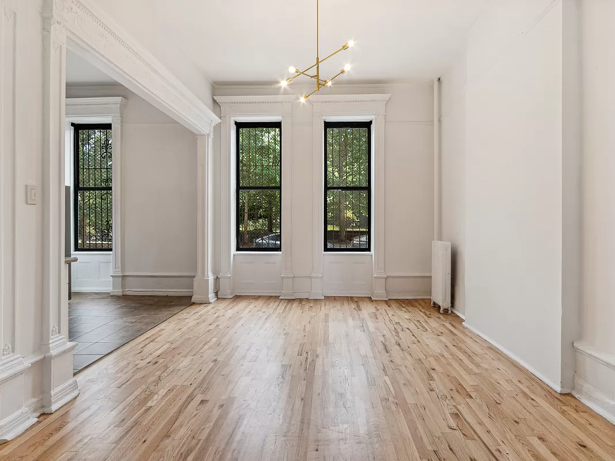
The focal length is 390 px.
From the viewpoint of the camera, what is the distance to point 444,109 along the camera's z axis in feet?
19.4

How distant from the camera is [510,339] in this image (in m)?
3.56

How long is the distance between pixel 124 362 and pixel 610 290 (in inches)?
149

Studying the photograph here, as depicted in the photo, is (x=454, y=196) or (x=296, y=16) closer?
(x=296, y=16)

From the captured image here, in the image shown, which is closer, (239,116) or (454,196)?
(454,196)

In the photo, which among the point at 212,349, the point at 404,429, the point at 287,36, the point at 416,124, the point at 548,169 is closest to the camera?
the point at 404,429

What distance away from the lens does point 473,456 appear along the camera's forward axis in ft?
6.56

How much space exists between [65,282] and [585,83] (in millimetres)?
3879

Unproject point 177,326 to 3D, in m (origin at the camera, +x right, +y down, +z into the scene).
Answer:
(-1.55, 1.15, 4.76)

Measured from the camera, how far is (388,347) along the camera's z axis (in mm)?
3884

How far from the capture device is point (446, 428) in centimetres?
228

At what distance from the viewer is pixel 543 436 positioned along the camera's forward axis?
218cm

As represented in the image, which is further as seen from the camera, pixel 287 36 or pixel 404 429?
pixel 287 36

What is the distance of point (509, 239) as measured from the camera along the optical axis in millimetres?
3562

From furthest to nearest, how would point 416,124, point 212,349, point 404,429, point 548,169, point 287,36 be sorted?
point 416,124
point 287,36
point 212,349
point 548,169
point 404,429

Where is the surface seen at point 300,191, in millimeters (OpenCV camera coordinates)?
(-120, -644, 6443)

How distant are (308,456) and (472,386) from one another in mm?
1500

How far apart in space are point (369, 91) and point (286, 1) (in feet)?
8.73

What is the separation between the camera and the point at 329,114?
6.37 m

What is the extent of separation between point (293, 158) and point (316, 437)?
4863mm

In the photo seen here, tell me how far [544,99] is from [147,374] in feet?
12.4

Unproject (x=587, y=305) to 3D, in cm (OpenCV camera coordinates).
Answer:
(194, 52, 269)

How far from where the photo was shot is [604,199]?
8.24 feet
